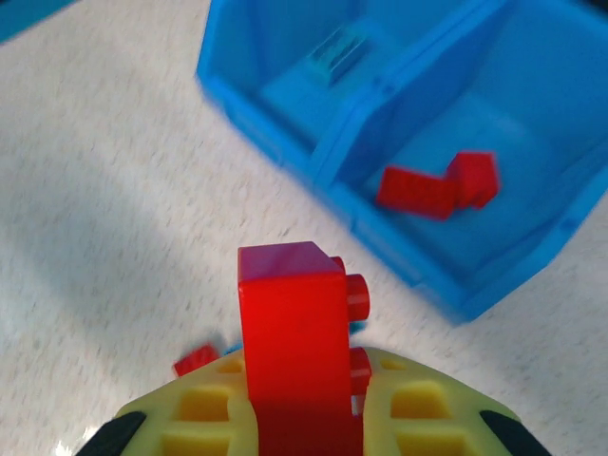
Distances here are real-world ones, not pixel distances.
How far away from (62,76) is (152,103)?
0.110 m

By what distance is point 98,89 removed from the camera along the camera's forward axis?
395mm

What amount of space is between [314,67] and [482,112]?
17.9 centimetres

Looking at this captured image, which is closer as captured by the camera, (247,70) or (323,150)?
(323,150)

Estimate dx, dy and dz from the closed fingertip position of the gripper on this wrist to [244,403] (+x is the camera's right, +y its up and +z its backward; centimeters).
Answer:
(-1.3, 0.3, 2.5)

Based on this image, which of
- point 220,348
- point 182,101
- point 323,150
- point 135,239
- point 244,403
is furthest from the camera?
point 182,101

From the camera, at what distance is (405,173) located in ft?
1.074

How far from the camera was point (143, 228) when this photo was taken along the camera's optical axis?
1.101ft

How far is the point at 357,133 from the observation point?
0.255 metres

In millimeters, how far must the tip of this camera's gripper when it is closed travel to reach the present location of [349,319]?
27

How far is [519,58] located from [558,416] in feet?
0.999

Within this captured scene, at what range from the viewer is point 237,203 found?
0.346 meters

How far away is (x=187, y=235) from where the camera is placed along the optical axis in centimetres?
33.4

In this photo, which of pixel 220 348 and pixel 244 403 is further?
pixel 220 348

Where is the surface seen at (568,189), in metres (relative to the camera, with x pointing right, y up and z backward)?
(0.194, 0.031, -0.271)

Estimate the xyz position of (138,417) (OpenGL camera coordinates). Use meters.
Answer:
(-0.027, -0.030, -0.060)

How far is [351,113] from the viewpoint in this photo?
0.822ft

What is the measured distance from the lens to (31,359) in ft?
0.960

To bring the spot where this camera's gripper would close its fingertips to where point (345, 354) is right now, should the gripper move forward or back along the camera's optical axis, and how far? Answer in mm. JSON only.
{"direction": "back", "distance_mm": 23}

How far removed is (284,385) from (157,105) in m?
0.387

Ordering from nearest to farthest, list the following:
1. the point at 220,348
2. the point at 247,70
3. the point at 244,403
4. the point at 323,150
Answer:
the point at 244,403 < the point at 323,150 < the point at 220,348 < the point at 247,70

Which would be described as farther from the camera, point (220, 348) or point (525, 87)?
point (525, 87)

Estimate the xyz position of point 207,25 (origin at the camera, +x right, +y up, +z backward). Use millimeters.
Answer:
(-80, 169, -302)

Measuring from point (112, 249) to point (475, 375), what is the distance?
0.323 metres

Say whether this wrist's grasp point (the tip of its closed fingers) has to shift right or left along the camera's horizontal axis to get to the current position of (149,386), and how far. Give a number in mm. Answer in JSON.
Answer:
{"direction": "left", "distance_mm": 122}

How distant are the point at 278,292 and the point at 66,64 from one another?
47.2 centimetres

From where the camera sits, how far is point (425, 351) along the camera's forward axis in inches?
11.76
